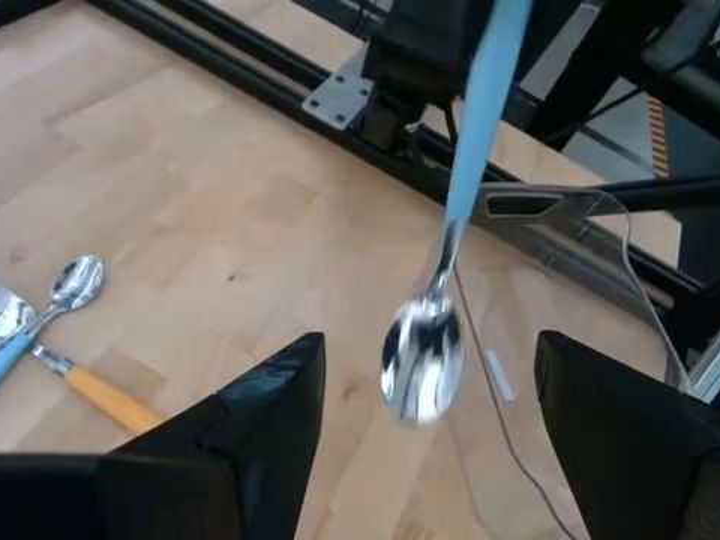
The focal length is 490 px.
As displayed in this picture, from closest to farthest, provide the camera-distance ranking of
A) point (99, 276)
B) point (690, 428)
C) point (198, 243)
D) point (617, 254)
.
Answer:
point (690, 428), point (99, 276), point (198, 243), point (617, 254)

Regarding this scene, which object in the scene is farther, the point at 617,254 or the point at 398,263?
the point at 617,254

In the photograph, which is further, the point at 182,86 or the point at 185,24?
the point at 185,24

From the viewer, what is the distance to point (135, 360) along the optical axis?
1.131ft

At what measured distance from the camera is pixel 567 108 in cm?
78.3

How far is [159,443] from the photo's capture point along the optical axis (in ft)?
0.20

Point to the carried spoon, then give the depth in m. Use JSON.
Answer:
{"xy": [425, 353], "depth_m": 0.158}

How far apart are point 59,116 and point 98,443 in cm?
29.5

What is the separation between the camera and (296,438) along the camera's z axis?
8.3 cm

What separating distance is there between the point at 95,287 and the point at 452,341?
11.65 inches

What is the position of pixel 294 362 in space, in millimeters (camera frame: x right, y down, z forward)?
(-12, 17, 88)

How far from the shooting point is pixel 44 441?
12.02 inches

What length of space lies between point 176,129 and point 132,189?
82 millimetres

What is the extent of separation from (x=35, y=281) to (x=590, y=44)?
0.75 metres

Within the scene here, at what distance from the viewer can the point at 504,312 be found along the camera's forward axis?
0.45 m

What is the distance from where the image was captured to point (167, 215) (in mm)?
413

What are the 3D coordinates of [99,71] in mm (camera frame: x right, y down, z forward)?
(-253, -193, 481)

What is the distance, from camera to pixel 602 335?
1.508ft
